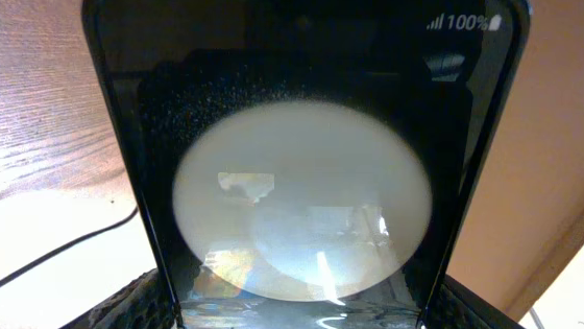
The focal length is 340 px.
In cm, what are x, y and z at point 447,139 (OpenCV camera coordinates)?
(3.1, -0.5, 6.5)

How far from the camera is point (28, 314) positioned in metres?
0.330

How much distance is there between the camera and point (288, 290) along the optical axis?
0.088m

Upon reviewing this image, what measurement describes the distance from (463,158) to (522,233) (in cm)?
86.0

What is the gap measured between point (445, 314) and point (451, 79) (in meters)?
0.059

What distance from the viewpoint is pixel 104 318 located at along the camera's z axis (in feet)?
0.219

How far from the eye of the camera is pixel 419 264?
81 mm

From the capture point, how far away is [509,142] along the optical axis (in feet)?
2.302

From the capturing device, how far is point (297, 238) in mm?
78

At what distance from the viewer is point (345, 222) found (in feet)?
0.247

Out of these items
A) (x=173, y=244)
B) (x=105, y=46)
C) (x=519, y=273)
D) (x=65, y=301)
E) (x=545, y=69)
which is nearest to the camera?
(x=105, y=46)

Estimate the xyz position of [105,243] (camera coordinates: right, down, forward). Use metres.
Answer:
(-0.222, 0.095, 0.410)

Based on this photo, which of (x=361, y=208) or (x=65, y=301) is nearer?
(x=361, y=208)

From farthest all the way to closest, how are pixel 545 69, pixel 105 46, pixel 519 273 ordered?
pixel 519 273
pixel 545 69
pixel 105 46

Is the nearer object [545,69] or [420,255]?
[420,255]

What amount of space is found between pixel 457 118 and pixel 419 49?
1.6 centimetres

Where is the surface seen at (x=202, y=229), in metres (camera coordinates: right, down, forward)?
(-0.021, 0.015, 0.079)

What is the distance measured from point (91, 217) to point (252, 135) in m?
0.360

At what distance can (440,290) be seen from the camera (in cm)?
8.6

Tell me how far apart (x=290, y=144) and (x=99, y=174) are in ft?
1.097

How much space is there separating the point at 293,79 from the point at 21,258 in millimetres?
333

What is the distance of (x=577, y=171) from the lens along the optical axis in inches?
26.98

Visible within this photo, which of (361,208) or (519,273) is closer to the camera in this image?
(361,208)
